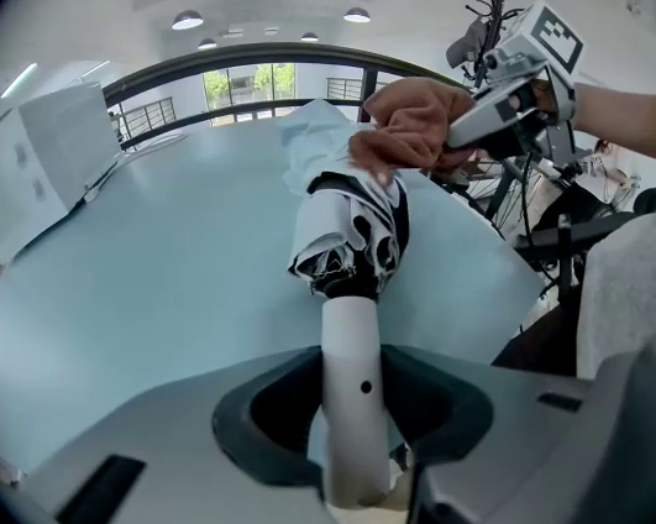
Quick one: the canopy at (355, 225) or pixel (412, 386), which is farther out from the camera?
canopy at (355, 225)
The folded umbrella at (352, 305) from the canopy at (355, 225), distance? (Unit: inches) Number only.
1.7
How far is pixel (370, 302) located from pixel (412, 386)? (Unit: inches) Number only.
1.8
Quick sanity check: the folded umbrella at (352, 305) more than 8 inches out from the camera? Yes or no?
No
does pixel (413, 398) exceed 5 inches in distance from the camera
Yes or no?
No
How far off is pixel (444, 294) from whoever took this picture? (Unit: inches) Number only.
5.3
